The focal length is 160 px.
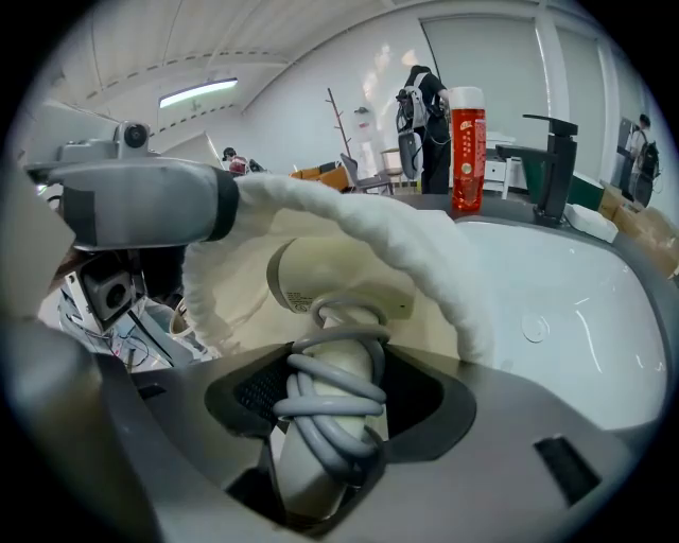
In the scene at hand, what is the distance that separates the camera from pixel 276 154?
323.6 centimetres

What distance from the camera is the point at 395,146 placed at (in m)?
2.064

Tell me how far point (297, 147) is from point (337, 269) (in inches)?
153.18

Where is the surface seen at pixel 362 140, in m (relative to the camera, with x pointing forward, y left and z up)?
(2.112, -0.375, 2.010)

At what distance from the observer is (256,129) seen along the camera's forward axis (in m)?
2.941

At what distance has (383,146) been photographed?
7.064 feet

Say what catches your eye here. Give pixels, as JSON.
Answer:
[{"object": "hair dryer", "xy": [319, 278]}]

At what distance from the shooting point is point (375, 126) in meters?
1.988

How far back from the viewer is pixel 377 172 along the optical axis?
7.423 ft

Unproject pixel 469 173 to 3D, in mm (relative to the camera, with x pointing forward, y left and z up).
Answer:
(202, -222, 161)

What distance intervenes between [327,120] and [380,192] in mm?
1662

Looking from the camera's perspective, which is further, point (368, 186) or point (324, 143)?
point (324, 143)

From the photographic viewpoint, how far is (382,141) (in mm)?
2103

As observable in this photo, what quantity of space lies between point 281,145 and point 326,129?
1270mm

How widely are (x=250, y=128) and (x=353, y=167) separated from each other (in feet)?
11.998

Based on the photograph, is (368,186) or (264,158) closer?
(368,186)

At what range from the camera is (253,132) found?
3018 mm
